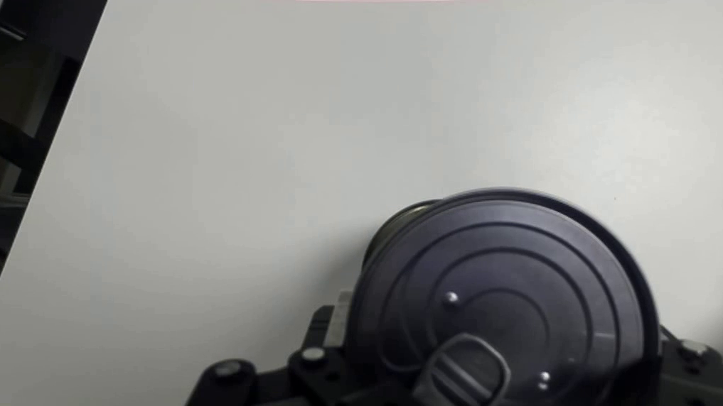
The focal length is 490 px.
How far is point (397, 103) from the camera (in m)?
0.33
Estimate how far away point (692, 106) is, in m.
0.31
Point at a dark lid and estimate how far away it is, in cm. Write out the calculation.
Position in the image: (504, 272)
Edge pixels: (357, 286), (656, 319)
Apparent size = √((656 - 357)² + (319 - 286)²) = 301 px
Real size ≈ 8.1 cm
Distance = focal length × real size / apparent size = 490 × 8.1 / 301 = 13.2 cm
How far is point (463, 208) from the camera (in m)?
0.14
